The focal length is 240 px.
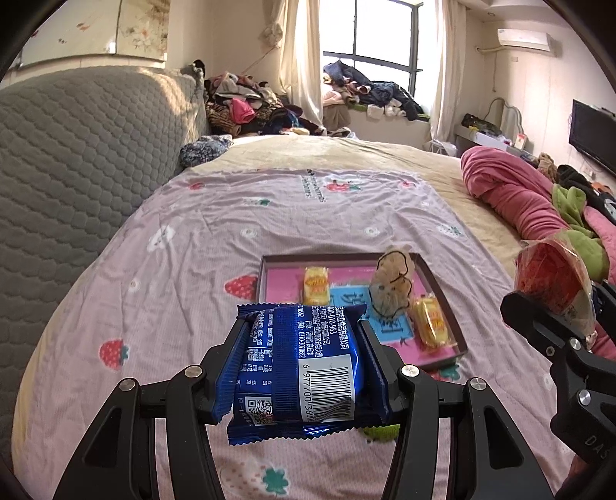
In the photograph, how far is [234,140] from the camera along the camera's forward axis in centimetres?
134.0

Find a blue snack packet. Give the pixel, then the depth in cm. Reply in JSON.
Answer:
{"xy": [308, 369], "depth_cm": 9.0}

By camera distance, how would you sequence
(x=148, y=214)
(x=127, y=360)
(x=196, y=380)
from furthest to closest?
(x=148, y=214) → (x=127, y=360) → (x=196, y=380)

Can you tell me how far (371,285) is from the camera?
14.00 inches

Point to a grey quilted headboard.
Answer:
(77, 153)

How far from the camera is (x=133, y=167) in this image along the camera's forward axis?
63.4 centimetres

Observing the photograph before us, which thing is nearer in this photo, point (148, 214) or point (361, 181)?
point (148, 214)

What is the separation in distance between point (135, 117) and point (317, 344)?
3.313ft

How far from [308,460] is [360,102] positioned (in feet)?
9.67

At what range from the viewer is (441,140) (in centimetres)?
224.9

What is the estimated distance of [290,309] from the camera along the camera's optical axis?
111mm

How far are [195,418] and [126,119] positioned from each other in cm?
96.5

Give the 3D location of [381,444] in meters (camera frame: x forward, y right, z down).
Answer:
(0.207, 0.090, 0.211)

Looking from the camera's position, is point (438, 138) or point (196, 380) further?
point (438, 138)

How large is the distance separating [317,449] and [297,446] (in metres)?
0.02

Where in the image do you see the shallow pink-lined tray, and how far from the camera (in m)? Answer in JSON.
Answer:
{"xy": [446, 307], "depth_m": 0.338}

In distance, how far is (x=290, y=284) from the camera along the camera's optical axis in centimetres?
40.4

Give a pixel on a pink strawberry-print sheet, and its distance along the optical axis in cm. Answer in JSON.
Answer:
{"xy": [216, 230], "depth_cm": 50.8}

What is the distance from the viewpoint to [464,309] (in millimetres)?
361

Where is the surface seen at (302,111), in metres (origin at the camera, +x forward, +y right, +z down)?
(1.971, -0.015, -1.480)

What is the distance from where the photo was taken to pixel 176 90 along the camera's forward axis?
88.9cm
